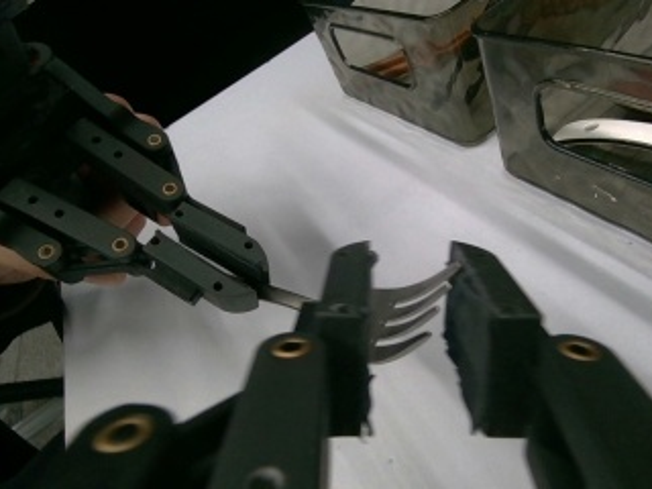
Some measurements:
**What's the z-distance of the spot at pixel column 117, row 117 from the camera in inches? Return JSON.**
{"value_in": 7.1}

**Estimate depth: the spot at pixel column 384, row 375. (in inches) Return JSON.**
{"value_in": 7.0}

**Answer this for the image: the spot at pixel column 459, row 443 closer to the camera than the spot at pixel column 308, row 337? Return JSON.**
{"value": false}

**Given the spot at pixel column 608, row 261 and the spot at pixel column 316, row 233, return the one farther from the camera. Return JSON.**
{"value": "spot at pixel column 316, row 233"}

**For this image, determine the depth of the spot at pixel column 563, row 314. (in inches) Return JSON.**
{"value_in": 6.3}

